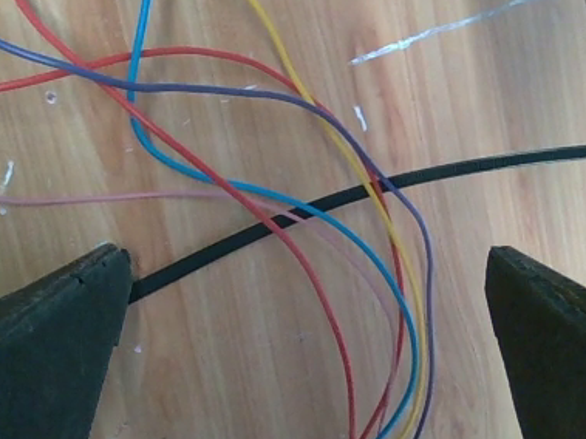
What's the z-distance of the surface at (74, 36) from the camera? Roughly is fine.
15 cm.
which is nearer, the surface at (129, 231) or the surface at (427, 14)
The surface at (129, 231).
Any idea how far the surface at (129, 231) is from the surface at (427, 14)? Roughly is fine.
14 cm.
